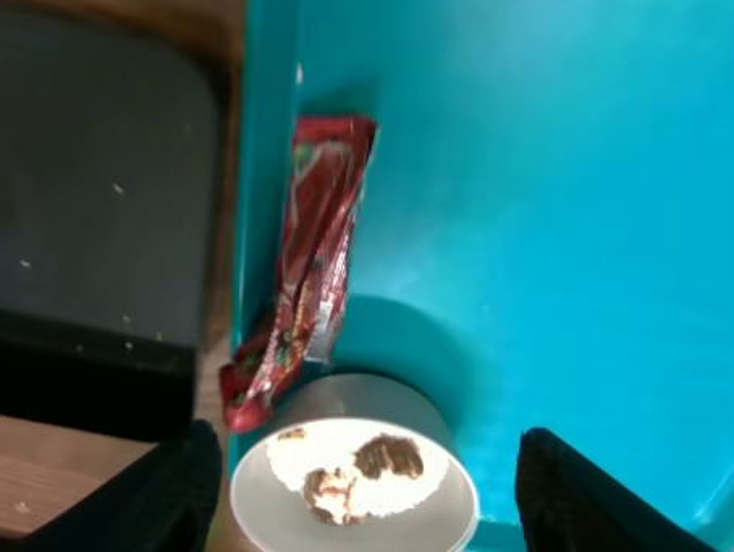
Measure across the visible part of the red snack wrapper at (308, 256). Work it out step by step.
True size ~ 13.5 cm
Edge pixels: (256, 426), (352, 117)
Size in pixels = sqrt((352 - 256)**2 + (426 - 117)**2) = 324 px
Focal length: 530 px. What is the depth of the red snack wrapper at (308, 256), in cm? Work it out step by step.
Depth = focal length * true size / size in pixels = 530 * 13.5 / 324 = 22.1 cm
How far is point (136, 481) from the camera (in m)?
0.069
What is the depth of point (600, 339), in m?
0.260
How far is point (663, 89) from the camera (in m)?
0.204
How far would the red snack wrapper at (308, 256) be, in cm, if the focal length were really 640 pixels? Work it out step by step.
Depth = focal length * true size / size in pixels = 640 * 13.5 / 324 = 26.7 cm
